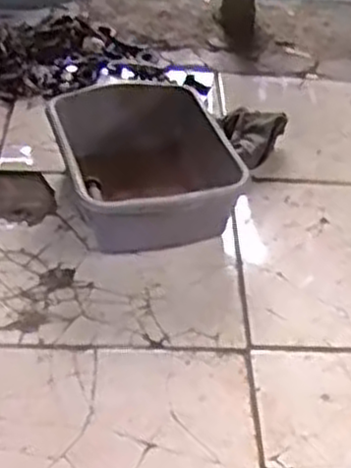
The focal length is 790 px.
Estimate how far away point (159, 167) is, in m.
1.238
